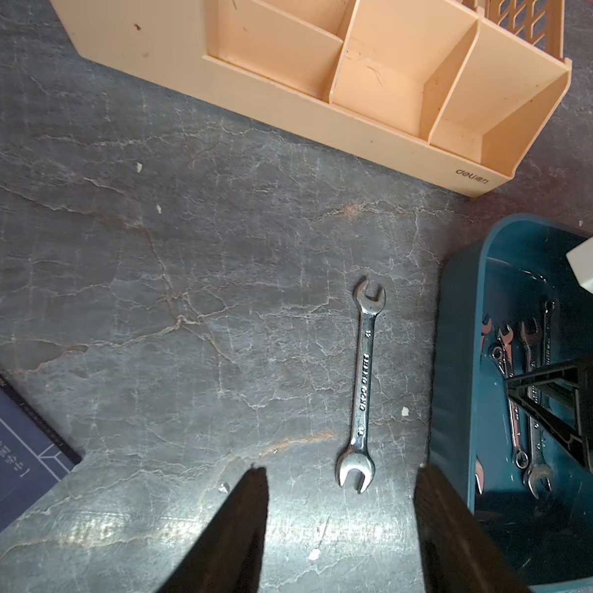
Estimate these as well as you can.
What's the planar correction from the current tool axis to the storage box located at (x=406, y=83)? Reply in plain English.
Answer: Move 5 centimeters right and 11 centimeters up.
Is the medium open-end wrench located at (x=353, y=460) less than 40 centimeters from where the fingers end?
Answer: Yes
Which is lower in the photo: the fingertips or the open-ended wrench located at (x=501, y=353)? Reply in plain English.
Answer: In the photo, the fingertips appear lower than the open-ended wrench located at (x=501, y=353).
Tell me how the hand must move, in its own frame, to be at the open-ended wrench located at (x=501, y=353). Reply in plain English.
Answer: You'd move 15 centimeters right, 10 centimeters down and 19 centimeters forward.
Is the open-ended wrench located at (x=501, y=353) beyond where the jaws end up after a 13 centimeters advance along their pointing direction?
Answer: Yes
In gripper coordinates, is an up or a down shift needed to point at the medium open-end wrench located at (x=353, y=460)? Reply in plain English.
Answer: Shift down.
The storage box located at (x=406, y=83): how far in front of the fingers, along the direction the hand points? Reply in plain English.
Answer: Estimated 25 centimeters.
